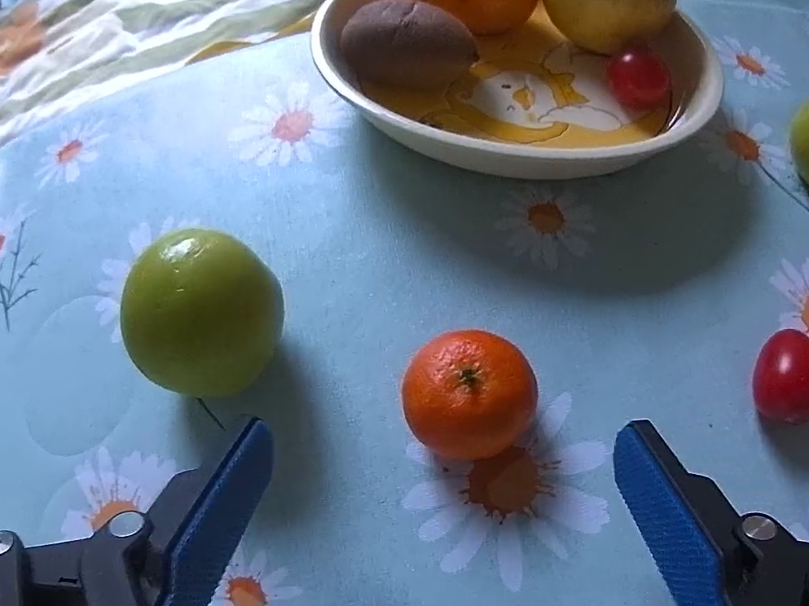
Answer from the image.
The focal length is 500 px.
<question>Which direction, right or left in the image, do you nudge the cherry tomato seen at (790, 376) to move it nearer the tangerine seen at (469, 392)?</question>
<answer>Left.</answer>
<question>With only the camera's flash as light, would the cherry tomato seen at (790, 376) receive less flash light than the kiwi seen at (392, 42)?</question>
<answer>No.</answer>
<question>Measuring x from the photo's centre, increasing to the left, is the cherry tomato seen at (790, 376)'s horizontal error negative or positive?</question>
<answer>Negative.</answer>
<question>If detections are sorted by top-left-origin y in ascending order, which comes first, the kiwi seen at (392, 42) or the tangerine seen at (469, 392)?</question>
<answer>The kiwi.</answer>
